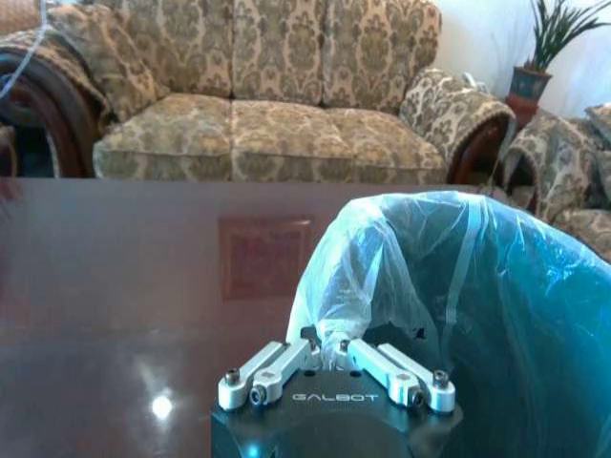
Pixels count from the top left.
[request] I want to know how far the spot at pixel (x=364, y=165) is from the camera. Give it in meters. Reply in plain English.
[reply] The spot at pixel (x=364, y=165) sits 1.44 metres from the camera.
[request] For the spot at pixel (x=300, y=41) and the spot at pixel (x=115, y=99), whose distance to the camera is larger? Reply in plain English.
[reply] Checking the spot at pixel (x=300, y=41) against the spot at pixel (x=115, y=99), the farther from the camera turns out to be the spot at pixel (x=300, y=41).
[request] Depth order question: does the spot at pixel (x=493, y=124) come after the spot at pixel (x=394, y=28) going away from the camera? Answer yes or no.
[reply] no
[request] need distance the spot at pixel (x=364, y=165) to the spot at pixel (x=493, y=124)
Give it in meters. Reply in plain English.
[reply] The spot at pixel (x=364, y=165) and the spot at pixel (x=493, y=124) sit about 0.69 metres from each other.
